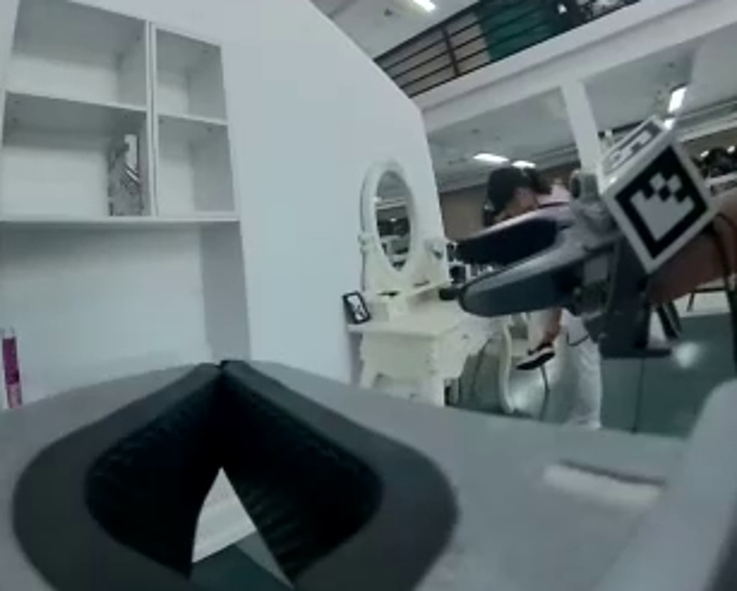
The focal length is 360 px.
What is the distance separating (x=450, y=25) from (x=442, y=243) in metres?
3.546

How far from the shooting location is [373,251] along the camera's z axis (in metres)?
1.965

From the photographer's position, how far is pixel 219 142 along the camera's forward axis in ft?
3.336

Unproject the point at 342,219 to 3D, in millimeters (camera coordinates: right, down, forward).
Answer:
(-121, -372, 1818)

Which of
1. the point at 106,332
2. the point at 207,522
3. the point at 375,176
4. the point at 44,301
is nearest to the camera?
the point at 207,522

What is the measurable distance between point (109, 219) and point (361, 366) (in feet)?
4.807

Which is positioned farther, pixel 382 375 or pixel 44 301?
pixel 382 375

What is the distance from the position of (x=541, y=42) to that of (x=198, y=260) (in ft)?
14.491

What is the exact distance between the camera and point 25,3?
1.403 feet

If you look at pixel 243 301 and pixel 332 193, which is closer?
pixel 243 301

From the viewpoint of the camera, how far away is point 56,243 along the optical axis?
2.563 feet

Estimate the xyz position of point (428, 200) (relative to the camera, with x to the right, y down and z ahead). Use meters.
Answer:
(0.435, -0.637, 2.580)

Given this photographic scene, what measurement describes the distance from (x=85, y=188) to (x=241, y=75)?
0.852 m

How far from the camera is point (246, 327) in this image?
110.7 cm

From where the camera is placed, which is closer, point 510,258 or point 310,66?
point 510,258

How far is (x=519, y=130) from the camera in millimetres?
5439

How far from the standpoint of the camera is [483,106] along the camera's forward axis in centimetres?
422.8

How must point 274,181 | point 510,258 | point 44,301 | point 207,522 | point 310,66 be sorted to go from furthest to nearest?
point 310,66 > point 274,181 > point 44,301 > point 207,522 > point 510,258

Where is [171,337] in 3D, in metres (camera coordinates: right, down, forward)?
(-0.640, 0.172, 1.123)

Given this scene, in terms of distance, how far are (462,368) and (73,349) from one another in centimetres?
162.0

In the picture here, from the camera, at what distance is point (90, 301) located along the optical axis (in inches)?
34.87

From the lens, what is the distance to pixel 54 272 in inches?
31.02

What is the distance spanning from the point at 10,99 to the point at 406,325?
1.712 meters
